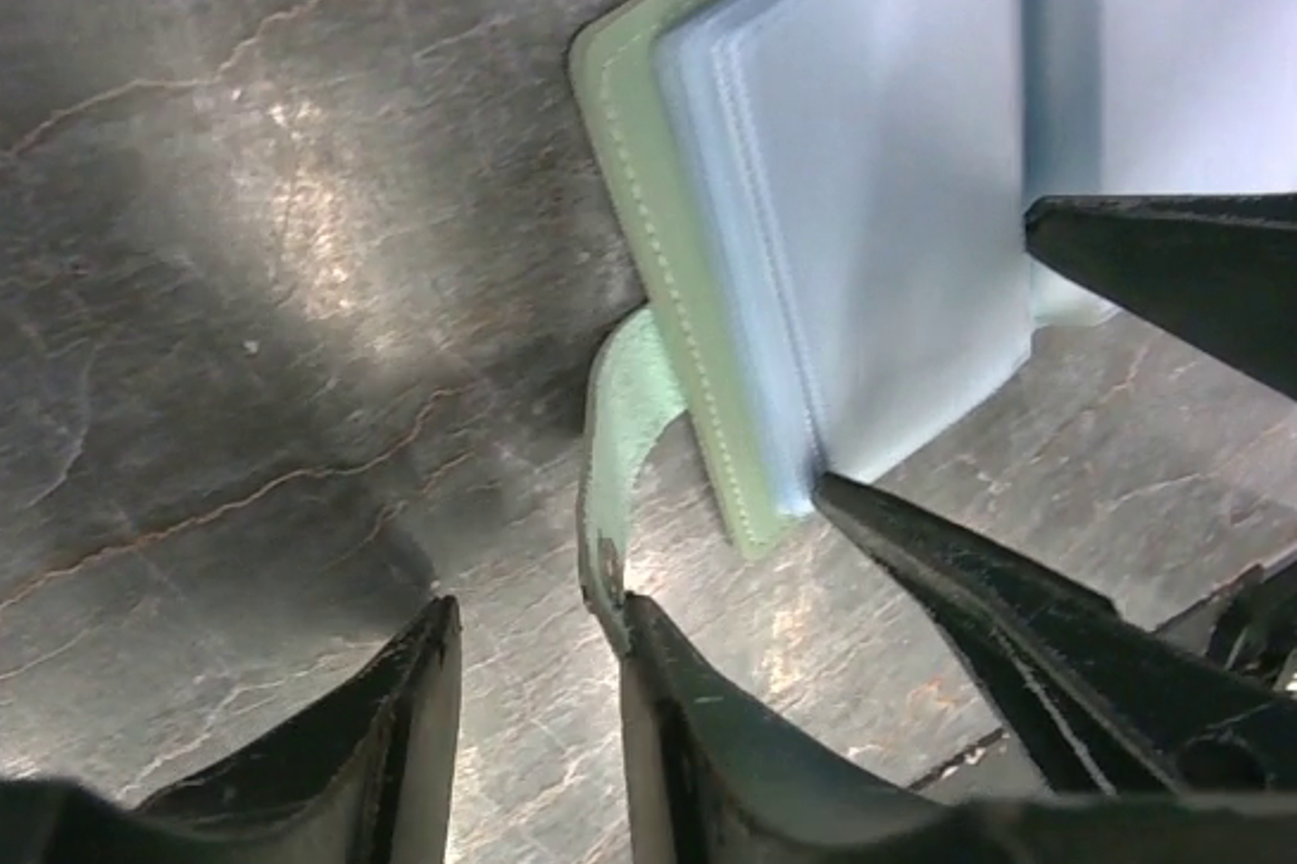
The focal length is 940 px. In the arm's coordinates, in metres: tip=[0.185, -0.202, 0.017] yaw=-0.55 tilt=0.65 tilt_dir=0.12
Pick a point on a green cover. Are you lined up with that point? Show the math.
Green cover: at (617, 89)
Going straight down, the gripper lands at: (503, 593)
Gap right in the image ≈ 0.017 m
Gap up in the image ≈ 0.078 m
Image right, in the arm's axes = (cos(yaw), sin(yaw)) = (cos(-0.55), sin(-0.55)) = (0.853, -0.523)
Image up, in the arm's axes = (-sin(yaw), cos(yaw)) = (0.523, 0.853)
Move = gap right × image right + gap up × image up = 0.017 × (0.853, -0.523) + 0.078 × (0.523, 0.853) = (0.055, 0.058) m
New position = tip + move = (0.185, -0.202) + (0.055, 0.058) = (0.240, -0.144) m
Distance to move = √(0.055² + 0.058²) = 0.080 m
Lined up (within 0.02 m)? 0.080 ≥ 0.02, so no
